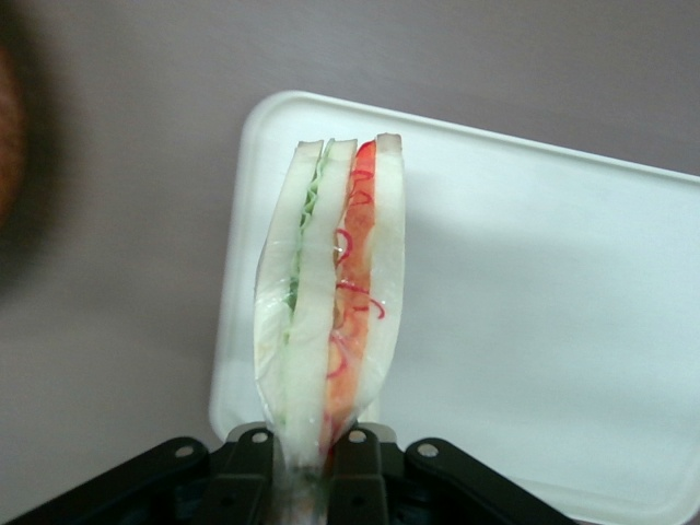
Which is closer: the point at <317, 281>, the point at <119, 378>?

point at <317, 281>

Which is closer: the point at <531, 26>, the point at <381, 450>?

point at <381, 450>

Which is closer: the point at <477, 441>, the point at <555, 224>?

point at <555, 224>

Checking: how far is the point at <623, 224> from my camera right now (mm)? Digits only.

275

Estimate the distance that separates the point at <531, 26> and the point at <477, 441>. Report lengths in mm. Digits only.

286

